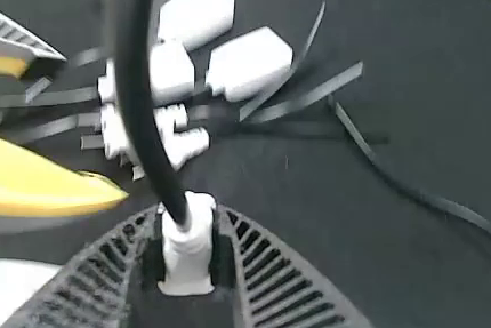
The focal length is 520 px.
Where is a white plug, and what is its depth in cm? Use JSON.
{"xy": [185, 257], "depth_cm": 12.1}
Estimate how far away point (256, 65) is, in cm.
31.4
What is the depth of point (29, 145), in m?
0.28
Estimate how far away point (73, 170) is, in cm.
27.4
